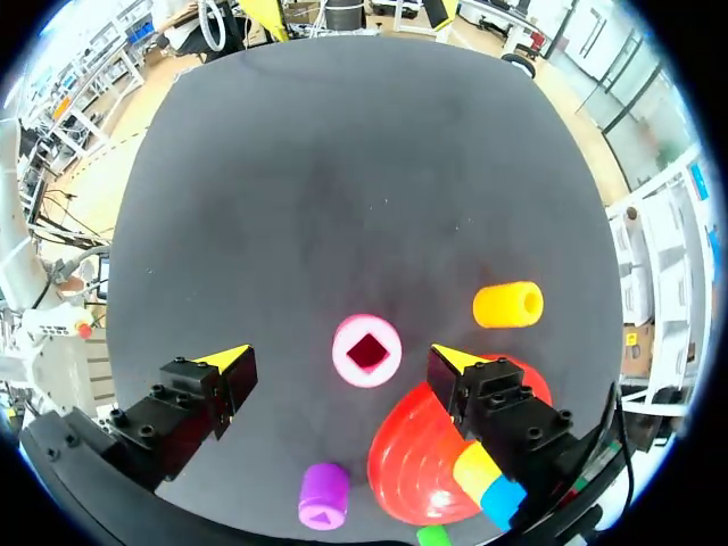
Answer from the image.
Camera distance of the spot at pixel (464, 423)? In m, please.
about 0.060 m
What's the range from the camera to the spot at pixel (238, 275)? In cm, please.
about 17.0 cm
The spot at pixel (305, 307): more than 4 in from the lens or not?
yes
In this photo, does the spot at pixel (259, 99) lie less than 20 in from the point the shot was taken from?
yes
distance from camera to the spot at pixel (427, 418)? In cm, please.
about 12.6 cm
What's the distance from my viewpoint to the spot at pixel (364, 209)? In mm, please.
about 179 mm
